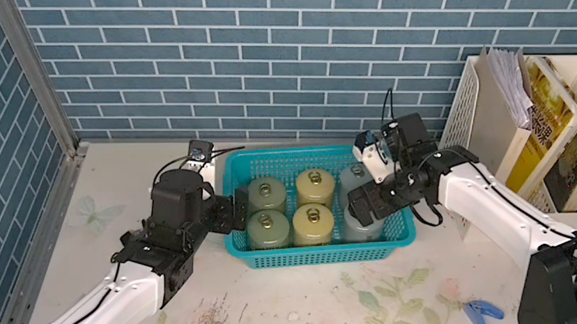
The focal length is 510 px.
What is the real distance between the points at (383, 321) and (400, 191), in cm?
27.5
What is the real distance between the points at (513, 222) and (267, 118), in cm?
74.0
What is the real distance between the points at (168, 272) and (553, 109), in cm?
75.6
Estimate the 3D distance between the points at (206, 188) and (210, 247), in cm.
38.9
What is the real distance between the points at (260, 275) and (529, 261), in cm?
56.4
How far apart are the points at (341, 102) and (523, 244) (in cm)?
68.8
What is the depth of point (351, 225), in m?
0.986
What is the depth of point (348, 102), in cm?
118.6
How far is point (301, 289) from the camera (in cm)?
99.0
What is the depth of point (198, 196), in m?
0.681
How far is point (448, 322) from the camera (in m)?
0.947
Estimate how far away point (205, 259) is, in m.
1.031
